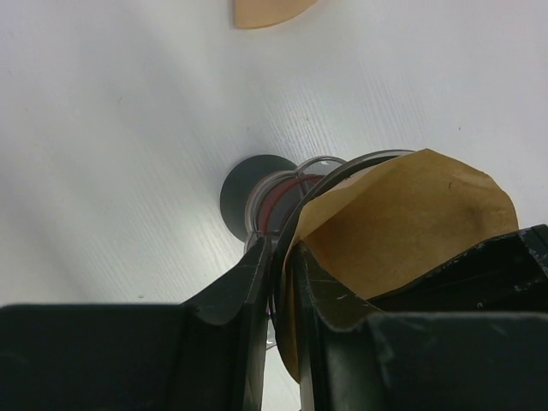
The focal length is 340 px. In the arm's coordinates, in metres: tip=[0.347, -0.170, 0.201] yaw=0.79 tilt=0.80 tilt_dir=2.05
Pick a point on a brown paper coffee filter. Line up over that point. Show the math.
Brown paper coffee filter: pixel (395, 222)
Where the gripper would land: (226, 206)
Gap right in the image: about 0.055 m
Gap up in the image: about 0.010 m (measured in the arm's xy plane; from this camera angle, the point appears below the landing spot)
Image right, in the arm's axes = (cos(yaw), sin(yaw)) = (cos(0.79), sin(0.79)) = (0.704, 0.710)
Image up, in the arm's axes = (-sin(yaw), cos(yaw)) = (-0.710, 0.704)
Move = gap right * image right + gap up * image up = 0.055 * (0.704, 0.710) + 0.010 * (-0.710, 0.704) = (0.032, 0.046) m
Target = tip + move = (0.347, -0.170) + (0.032, 0.046) = (0.379, -0.124) m
Distance to move = sqrt(0.032^2 + 0.046^2) = 0.056 m
Lined up before moving (within 0.02 m)? 0.056 >= 0.02, so no
